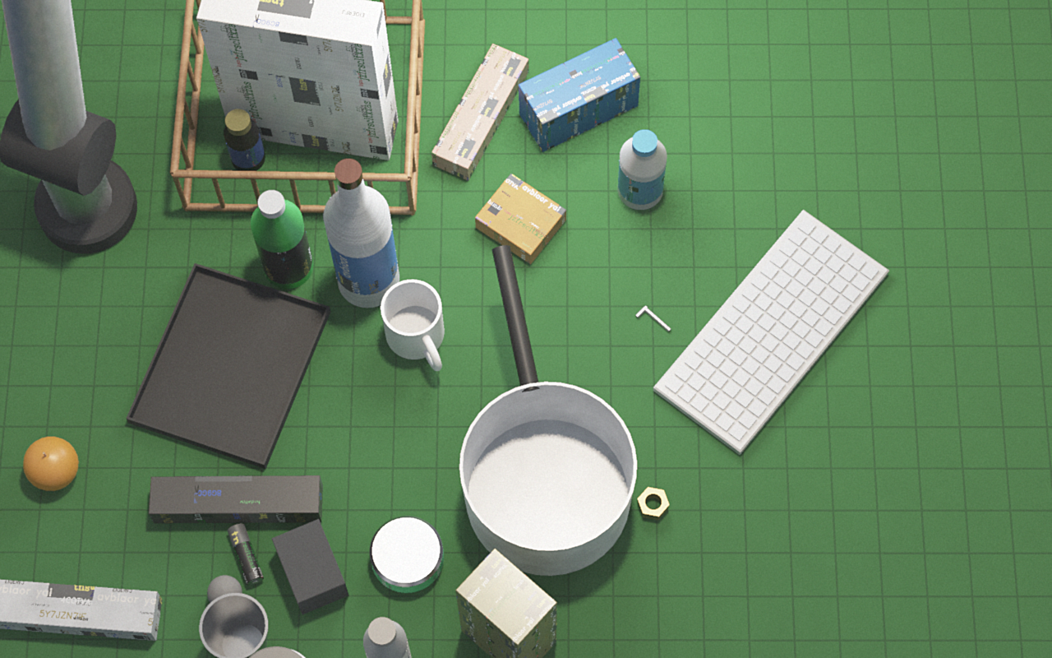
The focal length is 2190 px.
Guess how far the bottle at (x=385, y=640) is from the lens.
2.37 m
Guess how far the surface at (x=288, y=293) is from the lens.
2.67 m
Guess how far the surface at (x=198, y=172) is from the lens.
2.63 m
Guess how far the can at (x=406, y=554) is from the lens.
2.52 m
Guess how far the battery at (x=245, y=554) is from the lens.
2.54 m
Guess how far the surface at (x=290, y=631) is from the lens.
2.53 m
